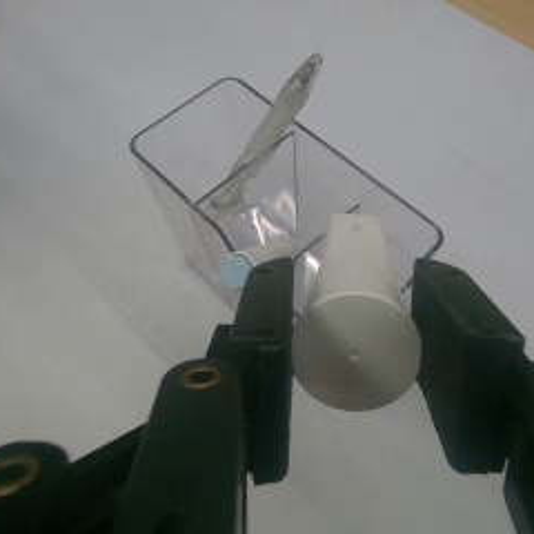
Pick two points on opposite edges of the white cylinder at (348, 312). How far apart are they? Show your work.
Physical size ~ 1.6 cm
Edge pixels: (305, 312), (406, 312)
Apparent size = 406 - 305 = 101 px
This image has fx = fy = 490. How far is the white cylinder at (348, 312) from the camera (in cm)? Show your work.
Distance from the camera = focal length * physical size / apparent size = 490 * 1.6 / 101 = 7.8 cm
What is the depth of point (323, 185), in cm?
22.8
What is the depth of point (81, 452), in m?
0.243
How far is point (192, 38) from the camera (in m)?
0.395
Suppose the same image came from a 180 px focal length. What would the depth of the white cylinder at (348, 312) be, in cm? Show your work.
Distance from the camera = focal length * physical size / apparent size = 180 * 1.6 / 101 = 2.9 cm
